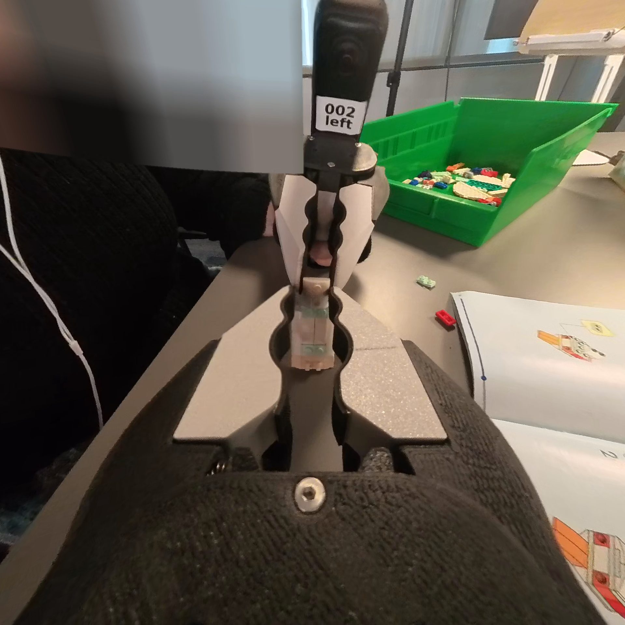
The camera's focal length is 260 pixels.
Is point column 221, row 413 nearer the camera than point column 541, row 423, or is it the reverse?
point column 221, row 413
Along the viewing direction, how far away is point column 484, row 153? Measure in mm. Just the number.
471
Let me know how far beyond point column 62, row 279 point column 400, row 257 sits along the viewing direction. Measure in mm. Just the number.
108
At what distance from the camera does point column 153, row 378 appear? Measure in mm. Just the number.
204
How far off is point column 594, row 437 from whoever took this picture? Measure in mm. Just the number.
154
